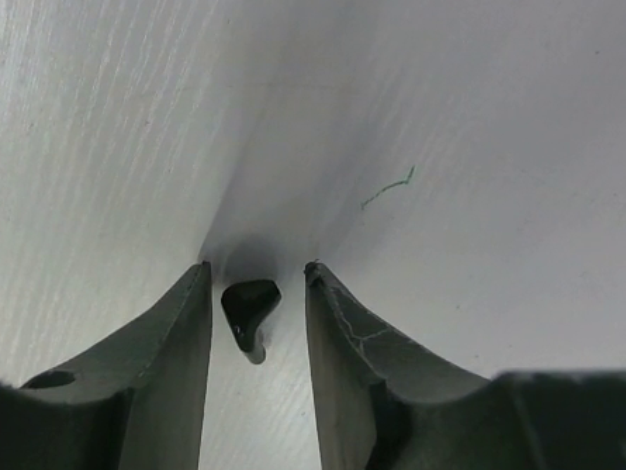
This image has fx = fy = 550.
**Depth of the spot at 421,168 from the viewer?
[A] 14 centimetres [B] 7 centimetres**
[A]

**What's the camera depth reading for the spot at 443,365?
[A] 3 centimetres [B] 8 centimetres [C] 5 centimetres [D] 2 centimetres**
[B]

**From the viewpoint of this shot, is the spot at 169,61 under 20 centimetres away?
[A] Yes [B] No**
[A]

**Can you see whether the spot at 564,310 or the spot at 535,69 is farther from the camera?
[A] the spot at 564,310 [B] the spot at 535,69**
[A]

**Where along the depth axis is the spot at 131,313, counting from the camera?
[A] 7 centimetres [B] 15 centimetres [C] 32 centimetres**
[B]

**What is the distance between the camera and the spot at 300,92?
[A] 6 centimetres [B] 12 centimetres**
[B]

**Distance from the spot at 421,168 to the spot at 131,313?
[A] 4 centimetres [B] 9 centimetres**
[B]

